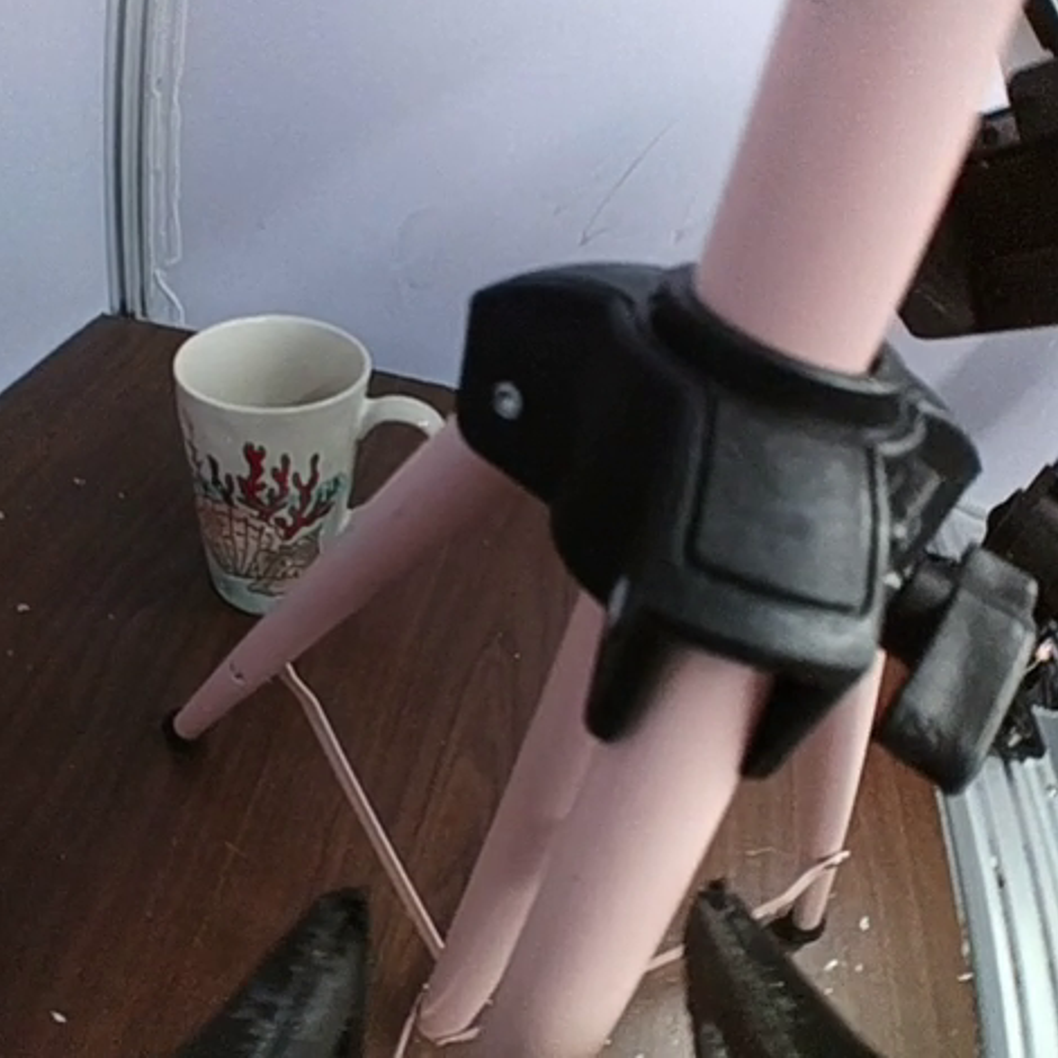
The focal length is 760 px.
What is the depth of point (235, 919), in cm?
27.0
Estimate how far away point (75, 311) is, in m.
0.57
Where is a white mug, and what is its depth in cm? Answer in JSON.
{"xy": [278, 415], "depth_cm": 30.2}
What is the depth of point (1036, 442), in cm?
59.8
